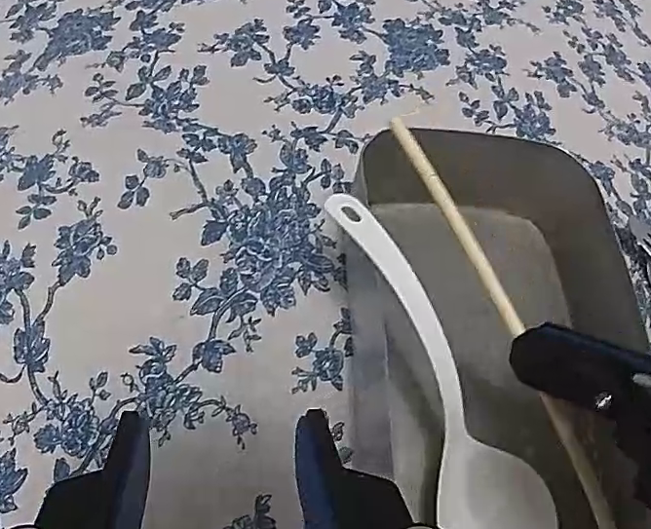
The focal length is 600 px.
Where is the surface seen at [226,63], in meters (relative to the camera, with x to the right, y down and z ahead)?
(-0.059, -0.127, 0.360)

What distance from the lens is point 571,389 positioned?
169 millimetres

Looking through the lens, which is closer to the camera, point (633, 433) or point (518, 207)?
point (633, 433)

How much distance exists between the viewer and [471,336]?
10.88 inches

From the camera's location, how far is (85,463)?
218mm

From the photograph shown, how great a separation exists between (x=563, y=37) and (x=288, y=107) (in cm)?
26.4

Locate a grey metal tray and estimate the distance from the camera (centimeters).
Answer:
(567, 203), 29.2 centimeters

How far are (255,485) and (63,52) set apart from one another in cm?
29.6

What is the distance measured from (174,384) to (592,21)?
1.546 ft

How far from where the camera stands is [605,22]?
1.575 feet

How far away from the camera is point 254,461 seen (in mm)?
231

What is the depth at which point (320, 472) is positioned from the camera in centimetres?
9.9

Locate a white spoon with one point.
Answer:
(431, 320)

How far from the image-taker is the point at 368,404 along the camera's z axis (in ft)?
0.826

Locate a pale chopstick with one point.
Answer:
[460,232]

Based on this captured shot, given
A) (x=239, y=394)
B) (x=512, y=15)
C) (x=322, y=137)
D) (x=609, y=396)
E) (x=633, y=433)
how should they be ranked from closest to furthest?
(x=633, y=433) < (x=609, y=396) < (x=239, y=394) < (x=322, y=137) < (x=512, y=15)

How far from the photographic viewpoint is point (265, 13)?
398 millimetres

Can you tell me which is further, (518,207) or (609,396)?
(518,207)

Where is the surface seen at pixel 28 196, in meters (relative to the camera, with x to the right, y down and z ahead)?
(-0.153, -0.037, 0.284)

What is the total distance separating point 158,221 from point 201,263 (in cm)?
3.3
